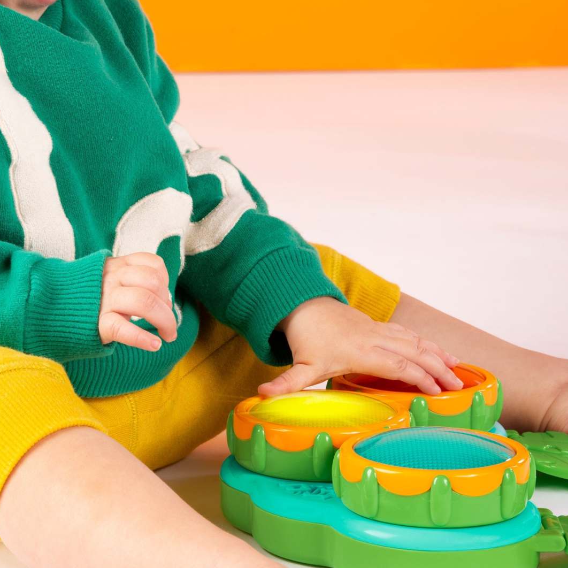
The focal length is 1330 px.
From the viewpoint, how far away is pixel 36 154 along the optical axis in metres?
0.78

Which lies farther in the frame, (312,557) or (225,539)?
(312,557)

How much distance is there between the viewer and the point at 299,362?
2.78 ft

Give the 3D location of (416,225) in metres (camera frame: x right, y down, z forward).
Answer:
(0.16, -0.07, 1.59)

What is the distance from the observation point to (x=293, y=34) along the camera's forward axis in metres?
3.64

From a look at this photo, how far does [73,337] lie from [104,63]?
0.23 meters

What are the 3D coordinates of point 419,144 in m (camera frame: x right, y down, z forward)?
(0.23, -0.23, 2.23)

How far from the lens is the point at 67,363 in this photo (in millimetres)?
745

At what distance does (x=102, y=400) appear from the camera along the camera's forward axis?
2.59 feet

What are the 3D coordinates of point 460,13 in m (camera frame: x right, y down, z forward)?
(0.49, -0.75, 3.68)

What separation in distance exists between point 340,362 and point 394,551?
202 mm

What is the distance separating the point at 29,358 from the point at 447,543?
0.22 m

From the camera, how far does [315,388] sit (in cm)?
93

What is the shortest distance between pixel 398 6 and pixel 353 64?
20 cm

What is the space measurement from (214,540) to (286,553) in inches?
4.8

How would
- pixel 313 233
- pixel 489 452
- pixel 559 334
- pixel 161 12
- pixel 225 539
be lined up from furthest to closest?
pixel 161 12 → pixel 313 233 → pixel 559 334 → pixel 489 452 → pixel 225 539

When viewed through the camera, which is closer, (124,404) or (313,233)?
(124,404)

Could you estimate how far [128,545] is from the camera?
593 mm

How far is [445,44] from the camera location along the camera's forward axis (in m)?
3.69

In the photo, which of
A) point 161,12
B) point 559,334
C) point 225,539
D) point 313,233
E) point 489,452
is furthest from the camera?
point 161,12

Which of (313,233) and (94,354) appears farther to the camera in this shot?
(313,233)

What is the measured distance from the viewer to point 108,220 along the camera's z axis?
0.83 meters

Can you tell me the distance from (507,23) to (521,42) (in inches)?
2.7
